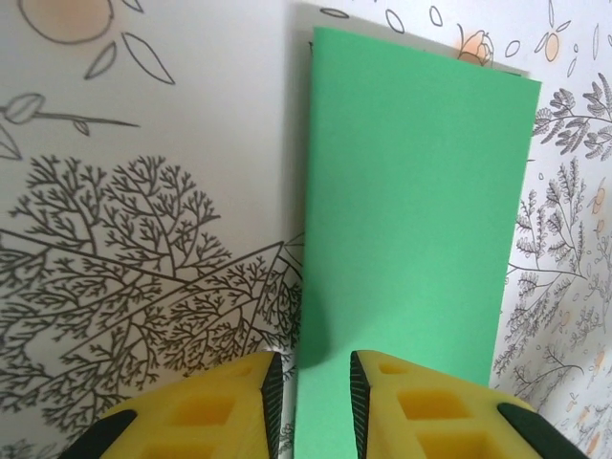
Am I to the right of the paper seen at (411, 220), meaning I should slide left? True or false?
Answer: false
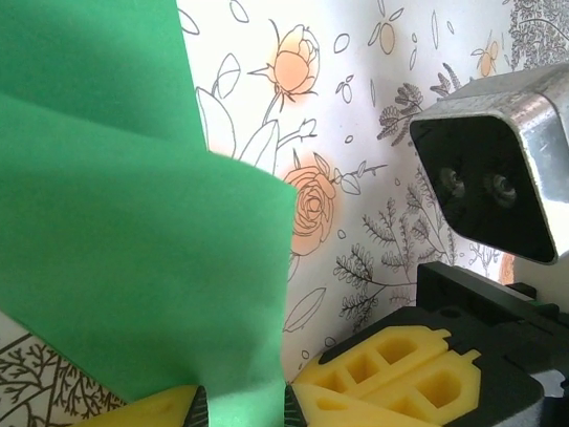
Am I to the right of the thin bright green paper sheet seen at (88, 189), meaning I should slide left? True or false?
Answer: true
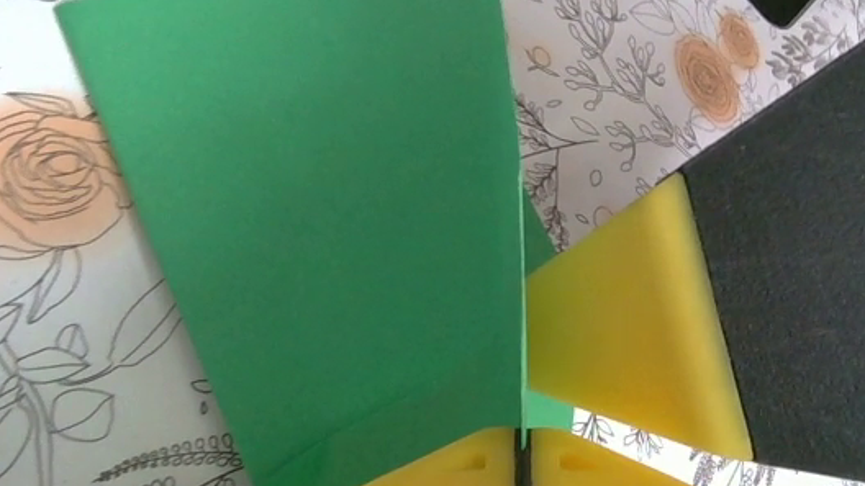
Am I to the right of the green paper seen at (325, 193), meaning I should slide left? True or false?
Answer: true
